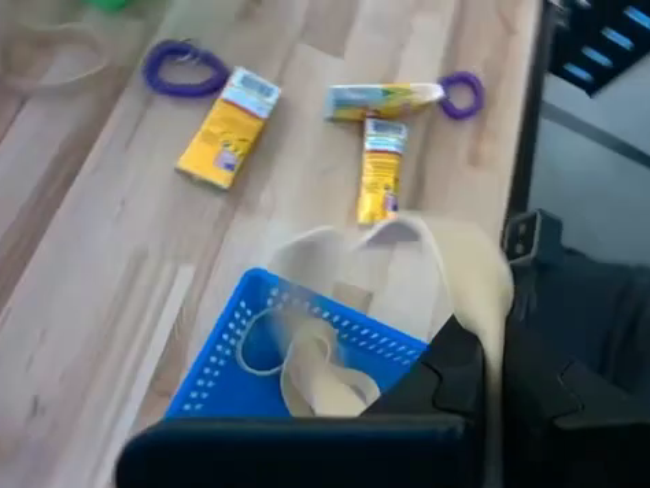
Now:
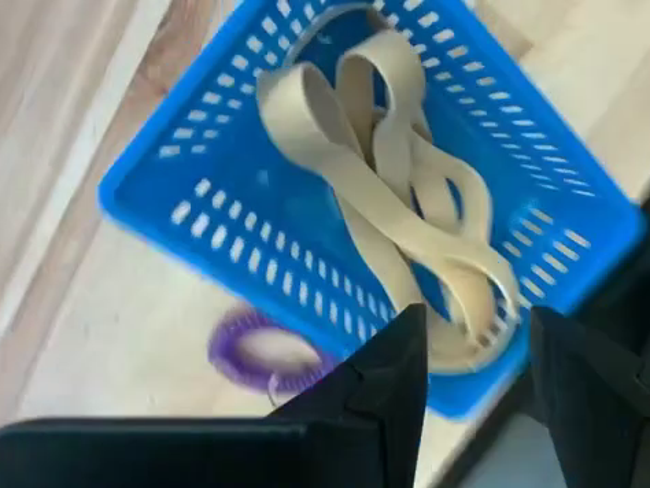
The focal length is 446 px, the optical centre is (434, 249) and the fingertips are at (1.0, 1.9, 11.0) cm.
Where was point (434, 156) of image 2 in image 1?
[341, 372]
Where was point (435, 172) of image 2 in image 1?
[343, 382]
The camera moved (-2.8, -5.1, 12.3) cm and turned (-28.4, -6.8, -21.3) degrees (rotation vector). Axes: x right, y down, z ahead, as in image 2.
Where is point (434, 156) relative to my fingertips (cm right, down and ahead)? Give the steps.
In image 1: (341, 372)
Lens distortion: small
Corrected for the turn = (341, 372) rotated by (28.4, 6.8, 21.3) degrees = (398, 119)
Disparity in y = 119 - 156 = -37 px
Pixels from centre = 119 - 249 = -130 px
Depth = (focal length * move down - pixels from centre * move ahead) / disparity = (446 * (-5.1) - (-130) * 12.3) / (-37) = (-2274.6 - (-1599)) / (-37) = -675.6 / (-37) = 18.3 cm
Right of the camera = (x - centre x) * depth / focal length = (434 - 434) * 18.3 / 446 = 0.0 cm
Down from the camera = (y - centre y) * depth / focal length = (156 - 249) * 18.3 / 446 = -3.8 cm
Offset = (right, down, depth) - fingertips = (0.0, -3.8, 18.3) - (1.0, 1.9, 11.0) = (-1.0, -5.7, 7.3) cm
If I closed now, would that point be between the fingertips? no
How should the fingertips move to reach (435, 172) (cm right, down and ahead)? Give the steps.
In image 1: (343, 382)
Lens distortion: too large to triangulate
Estimated depth ≈ 19.5 cm
Right of the camera = (x - centre x) * depth / focal length = (435 - 434) * 19.5 / 446 = 0.0 cm
Down from the camera = (y - centre y) * depth / focal length = (172 - 249) * 19.5 / 446 = -3.4 cm
Offset = (right, down, depth) - fingertips = (0.0, -3.4, 19.5) - (1.0, 1.9, 11.0) = (-1.0, -5.3, 8.5) cm
If I closed now, would that point be between the fingertips? no
